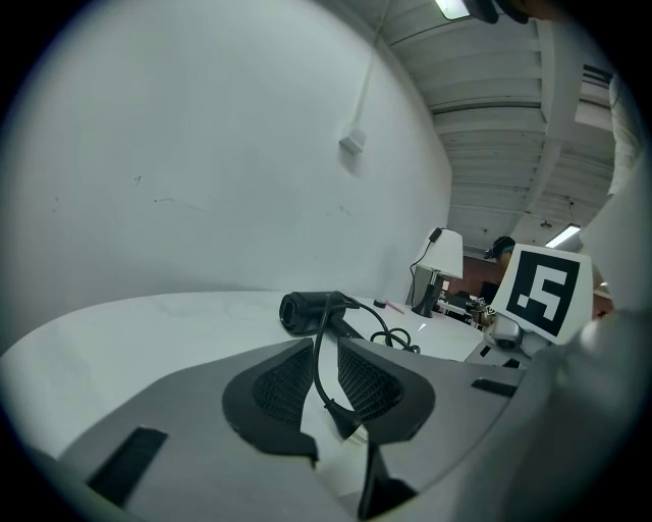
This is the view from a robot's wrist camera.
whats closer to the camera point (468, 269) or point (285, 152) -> It looks like point (285, 152) is nearer.
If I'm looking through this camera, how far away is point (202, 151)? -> Depth: 242 millimetres.
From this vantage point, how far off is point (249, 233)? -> Estimated at 355 millimetres.
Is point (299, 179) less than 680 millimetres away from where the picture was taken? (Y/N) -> Y
